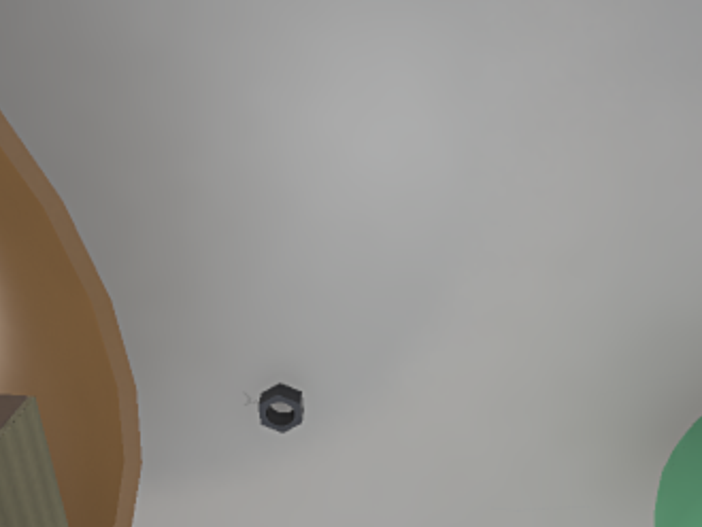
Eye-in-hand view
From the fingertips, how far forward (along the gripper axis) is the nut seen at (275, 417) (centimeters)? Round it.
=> 6 centimeters.
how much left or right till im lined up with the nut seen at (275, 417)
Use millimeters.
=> 31 millimeters left.
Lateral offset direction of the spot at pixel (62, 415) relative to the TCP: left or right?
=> Left.
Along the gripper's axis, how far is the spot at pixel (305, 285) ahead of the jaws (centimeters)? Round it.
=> 6 centimeters.
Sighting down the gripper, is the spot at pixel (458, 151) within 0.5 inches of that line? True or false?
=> False.
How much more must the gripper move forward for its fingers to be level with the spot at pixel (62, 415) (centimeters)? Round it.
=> 4 centimeters.
